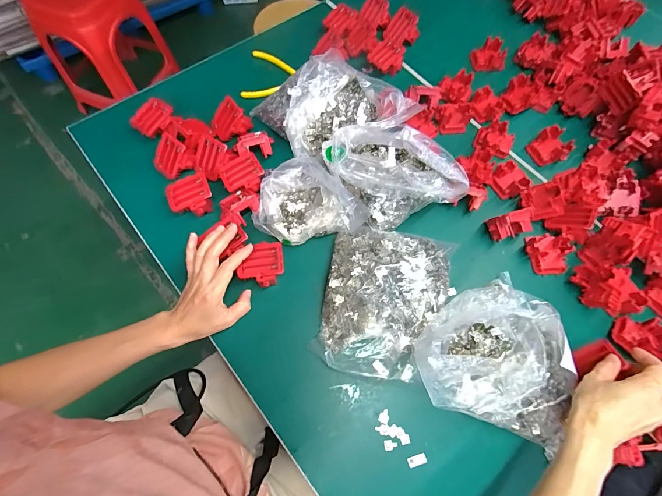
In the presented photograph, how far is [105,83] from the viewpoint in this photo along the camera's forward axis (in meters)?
1.392

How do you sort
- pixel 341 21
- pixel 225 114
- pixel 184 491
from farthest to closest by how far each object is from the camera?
1. pixel 341 21
2. pixel 225 114
3. pixel 184 491

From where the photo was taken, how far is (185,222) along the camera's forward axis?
21.56 inches

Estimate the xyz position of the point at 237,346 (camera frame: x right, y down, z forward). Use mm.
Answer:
(-135, 142, 482)

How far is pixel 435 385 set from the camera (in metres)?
0.420

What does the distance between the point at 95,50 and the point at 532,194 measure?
5.036ft

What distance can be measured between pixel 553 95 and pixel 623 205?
25.1cm

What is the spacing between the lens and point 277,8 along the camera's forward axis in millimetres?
1097

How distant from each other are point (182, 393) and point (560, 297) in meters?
0.600

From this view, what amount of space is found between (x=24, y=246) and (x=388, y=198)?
1.499m

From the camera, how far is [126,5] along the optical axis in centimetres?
123.4

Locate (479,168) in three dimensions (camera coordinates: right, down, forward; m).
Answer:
(0.248, -0.133, 0.558)

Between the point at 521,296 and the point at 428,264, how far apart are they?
12.3 cm

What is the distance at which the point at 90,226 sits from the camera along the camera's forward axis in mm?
1316

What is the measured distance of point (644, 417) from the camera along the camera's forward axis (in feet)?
1.139

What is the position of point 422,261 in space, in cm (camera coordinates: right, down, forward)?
(13.2, 2.0, 48.2)

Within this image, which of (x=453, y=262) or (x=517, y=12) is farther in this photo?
(x=517, y=12)

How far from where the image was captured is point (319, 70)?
0.546 metres

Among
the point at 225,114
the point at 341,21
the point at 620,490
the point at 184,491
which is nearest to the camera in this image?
the point at 184,491

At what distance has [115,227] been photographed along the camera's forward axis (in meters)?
1.296

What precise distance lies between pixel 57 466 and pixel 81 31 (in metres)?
1.461

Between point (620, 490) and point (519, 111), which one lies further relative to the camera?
point (519, 111)

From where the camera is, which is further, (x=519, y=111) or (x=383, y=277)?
(x=519, y=111)
